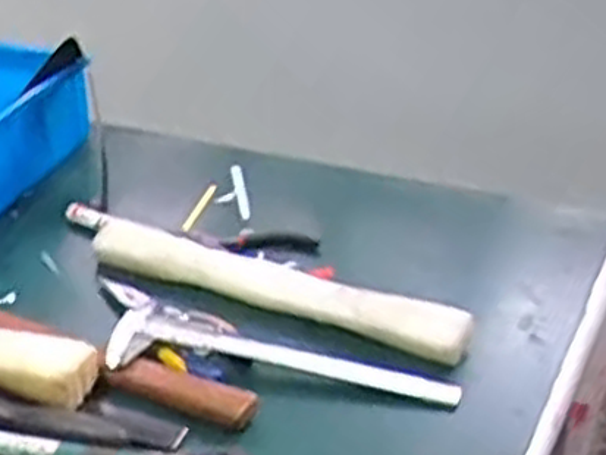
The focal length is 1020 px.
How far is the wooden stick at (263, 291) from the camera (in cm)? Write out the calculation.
Endpoints: (96, 232), (469, 341)
Physical size ≈ 28.3 cm
Size in the image = sqrt((469 - 96)^2 + (341 - 232)^2) = 389 px
Depth = focal length * physical size / size in the image = 1020 * 28.3 / 389 = 74.2 cm
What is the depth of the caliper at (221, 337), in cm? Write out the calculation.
Endpoints: (99, 282), (462, 392)
Physical size ≈ 25.4 cm
Size in the image = sqrt((462 - 99)^2 + (392 - 282)^2) = 379 px
Depth = focal length * physical size / size in the image = 1020 * 25.4 / 379 = 68.4 cm
